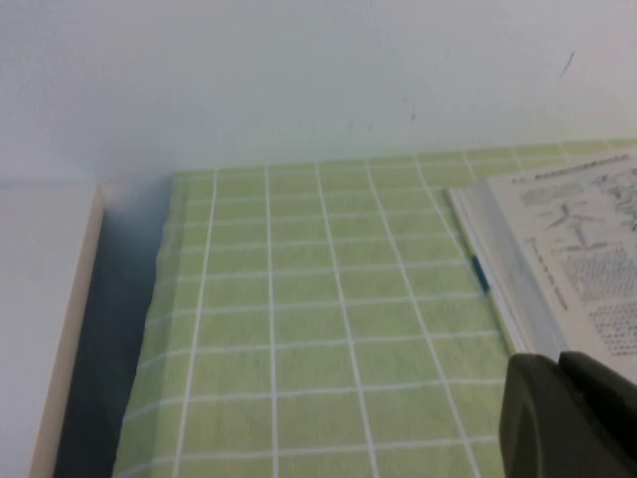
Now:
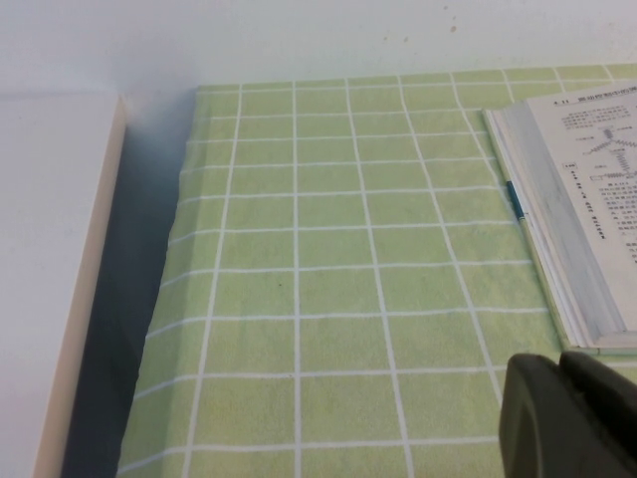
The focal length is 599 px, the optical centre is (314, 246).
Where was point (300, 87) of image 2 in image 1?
[273, 170]
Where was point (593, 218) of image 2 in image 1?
[556, 290]
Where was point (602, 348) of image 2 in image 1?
hidden
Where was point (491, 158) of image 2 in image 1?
[456, 234]
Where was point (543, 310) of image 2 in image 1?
hidden
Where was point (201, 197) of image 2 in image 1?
[178, 279]
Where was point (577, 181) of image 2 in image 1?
[539, 255]
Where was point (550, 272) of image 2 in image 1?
[518, 342]
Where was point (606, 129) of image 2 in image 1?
[563, 205]
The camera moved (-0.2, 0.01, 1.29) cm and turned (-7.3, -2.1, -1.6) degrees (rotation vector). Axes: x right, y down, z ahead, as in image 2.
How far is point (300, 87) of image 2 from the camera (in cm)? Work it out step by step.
Same point in image 1: (273, 170)
Lens distortion: small
Corrected for the turn = (273, 170) rotated by (7.3, 2.1, 1.6) degrees = (298, 90)
Shift in y = 90 - 87 = 3 px, too small to triangulate
Estimated depth ≈ 58.0 cm
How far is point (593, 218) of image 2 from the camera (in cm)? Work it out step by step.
Same point in image 1: (556, 290)
Lens distortion: small
Corrected for the turn = (556, 290) rotated by (7.3, 2.1, 1.6) degrees = (581, 221)
Shift in x = 581 - 593 = -12 px
Pixels from centre = 581 - 314 = 267 px
Depth = (focal length * move right - pixels from centre * move ahead) / shift = (599 * (-0.2) - 267 * 1.29) / (-12) = (-119.8 - 344.43) / (-12) = -464.23 / (-12) = 38.7 cm
